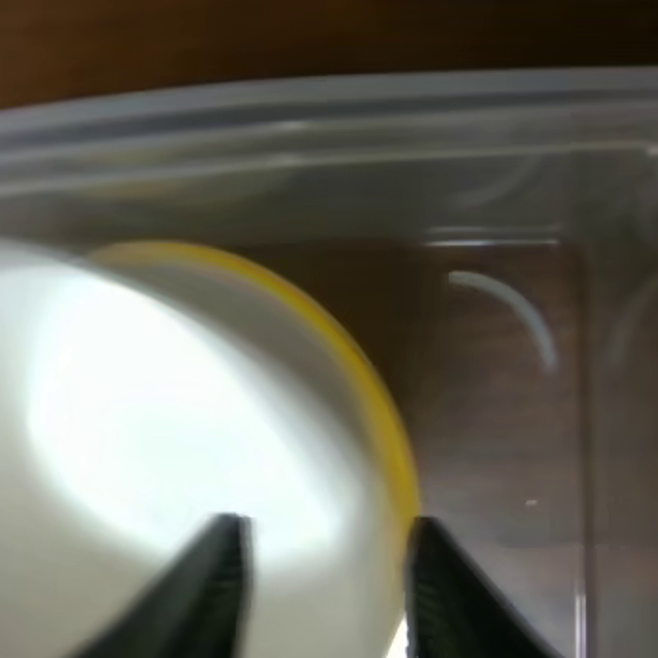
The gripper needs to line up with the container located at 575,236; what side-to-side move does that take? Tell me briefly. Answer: About 7 cm right.
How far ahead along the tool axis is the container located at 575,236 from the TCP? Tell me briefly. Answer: 9 cm in the pointing direction.
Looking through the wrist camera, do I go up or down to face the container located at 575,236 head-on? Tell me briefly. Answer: Move up in the image.
